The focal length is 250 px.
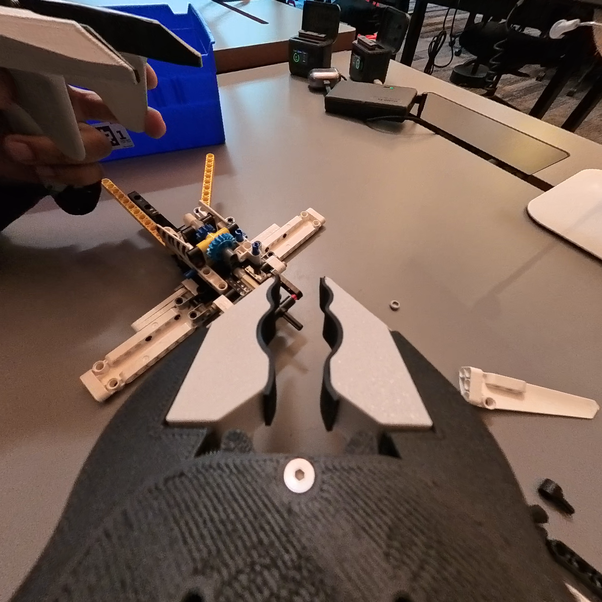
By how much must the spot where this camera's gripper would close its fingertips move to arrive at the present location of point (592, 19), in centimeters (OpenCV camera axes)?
(21.9, -19.8, 3.8)

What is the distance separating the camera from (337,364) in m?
0.079

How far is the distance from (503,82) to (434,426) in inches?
144.13

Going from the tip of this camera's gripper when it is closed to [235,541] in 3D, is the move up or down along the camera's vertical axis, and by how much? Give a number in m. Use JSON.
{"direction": "down", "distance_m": 0.054}

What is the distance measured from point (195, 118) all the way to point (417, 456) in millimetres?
402

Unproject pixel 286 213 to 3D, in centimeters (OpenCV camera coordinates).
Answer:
(-1.6, -9.4, 27.3)

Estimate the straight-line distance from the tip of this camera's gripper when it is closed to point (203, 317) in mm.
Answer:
88

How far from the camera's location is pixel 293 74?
503 millimetres

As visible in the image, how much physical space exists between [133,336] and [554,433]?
286 mm

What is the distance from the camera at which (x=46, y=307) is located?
0.205 metres

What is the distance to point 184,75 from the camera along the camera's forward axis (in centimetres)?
27.7

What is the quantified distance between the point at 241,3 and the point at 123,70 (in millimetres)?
1020

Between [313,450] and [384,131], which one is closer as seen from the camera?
[313,450]

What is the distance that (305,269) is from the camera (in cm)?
23.1

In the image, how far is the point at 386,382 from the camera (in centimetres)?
7.3

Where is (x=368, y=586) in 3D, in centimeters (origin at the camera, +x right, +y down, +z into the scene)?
(1.0, 4.3, 3.8)

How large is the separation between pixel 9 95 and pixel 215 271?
131mm

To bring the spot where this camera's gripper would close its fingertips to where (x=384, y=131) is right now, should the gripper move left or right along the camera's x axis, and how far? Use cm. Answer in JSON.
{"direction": "right", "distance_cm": 12.6}

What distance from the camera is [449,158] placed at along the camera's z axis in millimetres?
338

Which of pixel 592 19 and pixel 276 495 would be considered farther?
pixel 592 19

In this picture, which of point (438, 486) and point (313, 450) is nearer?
point (438, 486)

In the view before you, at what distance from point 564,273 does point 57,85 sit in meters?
0.379

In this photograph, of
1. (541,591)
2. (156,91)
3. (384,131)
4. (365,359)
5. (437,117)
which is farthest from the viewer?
(437,117)

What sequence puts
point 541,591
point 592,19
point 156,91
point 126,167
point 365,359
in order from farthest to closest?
point 126,167 > point 156,91 > point 592,19 > point 365,359 > point 541,591

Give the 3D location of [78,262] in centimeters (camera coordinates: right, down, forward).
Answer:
(-20.4, -3.5, 23.2)

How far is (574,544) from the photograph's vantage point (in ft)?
0.429

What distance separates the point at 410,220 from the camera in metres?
0.269
